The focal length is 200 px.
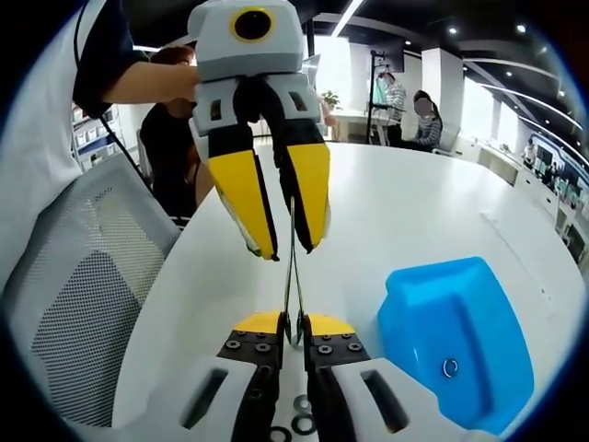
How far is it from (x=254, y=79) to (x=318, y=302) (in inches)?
7.66

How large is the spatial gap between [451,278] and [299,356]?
0.504 ft

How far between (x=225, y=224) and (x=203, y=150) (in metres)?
0.197

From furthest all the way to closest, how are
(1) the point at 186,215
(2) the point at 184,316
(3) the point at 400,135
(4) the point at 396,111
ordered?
(3) the point at 400,135, (4) the point at 396,111, (1) the point at 186,215, (2) the point at 184,316

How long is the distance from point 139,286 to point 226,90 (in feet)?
0.800

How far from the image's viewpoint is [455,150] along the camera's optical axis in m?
2.320

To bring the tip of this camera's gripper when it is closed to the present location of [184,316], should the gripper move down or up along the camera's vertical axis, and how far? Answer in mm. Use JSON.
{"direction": "down", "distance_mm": 27}

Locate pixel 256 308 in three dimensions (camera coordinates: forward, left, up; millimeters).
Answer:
(167, 36, -76)

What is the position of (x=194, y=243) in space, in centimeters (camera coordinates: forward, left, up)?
(24.1, 13.7, -2.4)

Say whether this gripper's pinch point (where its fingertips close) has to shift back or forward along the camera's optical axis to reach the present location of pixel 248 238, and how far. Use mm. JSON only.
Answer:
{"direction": "back", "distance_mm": 52}

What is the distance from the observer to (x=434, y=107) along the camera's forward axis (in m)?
1.324

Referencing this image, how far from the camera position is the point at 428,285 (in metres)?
0.135

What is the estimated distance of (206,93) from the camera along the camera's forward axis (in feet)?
0.322

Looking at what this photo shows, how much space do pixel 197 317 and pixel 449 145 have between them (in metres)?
2.443

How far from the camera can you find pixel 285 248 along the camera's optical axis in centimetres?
23.2

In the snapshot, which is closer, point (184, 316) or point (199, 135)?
point (199, 135)

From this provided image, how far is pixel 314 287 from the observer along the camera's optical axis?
0.184 m

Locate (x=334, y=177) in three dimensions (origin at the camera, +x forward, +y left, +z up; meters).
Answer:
(0.396, -0.083, 0.103)

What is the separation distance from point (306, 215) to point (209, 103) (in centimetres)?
9.3

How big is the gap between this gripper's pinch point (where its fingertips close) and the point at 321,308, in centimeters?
4.7

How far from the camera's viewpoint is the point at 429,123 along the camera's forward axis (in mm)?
1468

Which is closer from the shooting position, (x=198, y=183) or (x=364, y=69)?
(x=198, y=183)

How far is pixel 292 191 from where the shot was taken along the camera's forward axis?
8.9 centimetres

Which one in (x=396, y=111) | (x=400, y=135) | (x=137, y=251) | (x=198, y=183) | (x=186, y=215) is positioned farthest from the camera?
(x=400, y=135)

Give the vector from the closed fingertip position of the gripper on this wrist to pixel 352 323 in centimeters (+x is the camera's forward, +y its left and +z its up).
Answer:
(2.5, -4.6, -2.4)

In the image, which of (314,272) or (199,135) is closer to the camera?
(199,135)

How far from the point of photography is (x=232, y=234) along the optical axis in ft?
0.836
